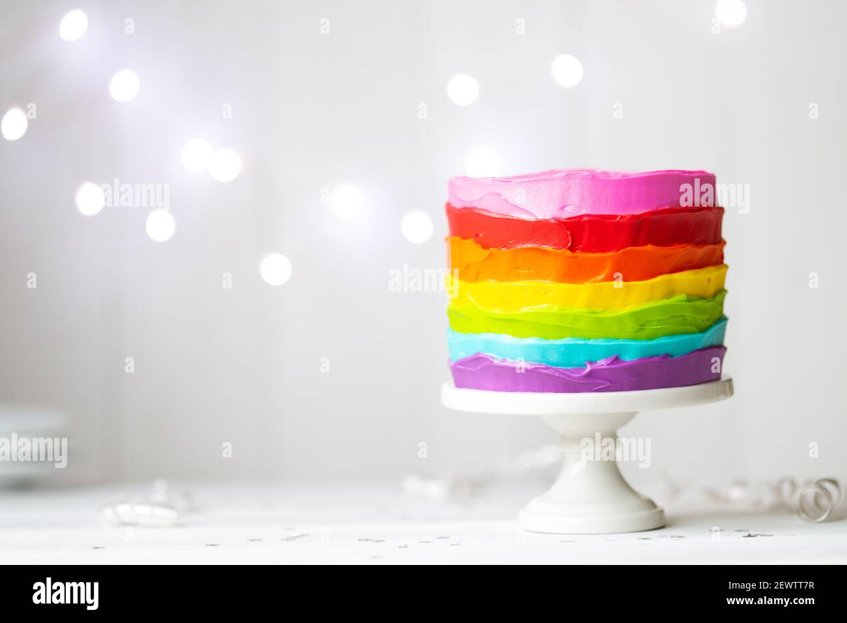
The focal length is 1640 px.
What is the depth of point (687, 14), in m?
1.627
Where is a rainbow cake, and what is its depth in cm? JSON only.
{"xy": [586, 281], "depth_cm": 118.7}
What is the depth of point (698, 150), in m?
1.627
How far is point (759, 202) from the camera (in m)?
1.620
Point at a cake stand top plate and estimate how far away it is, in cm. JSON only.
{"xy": [584, 400], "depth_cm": 117.3}
